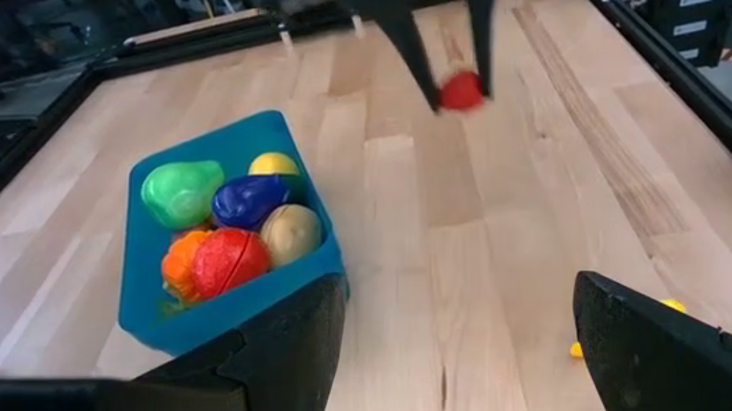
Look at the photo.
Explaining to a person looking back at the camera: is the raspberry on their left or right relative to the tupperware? left
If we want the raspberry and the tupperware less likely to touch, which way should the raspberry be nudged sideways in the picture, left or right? right
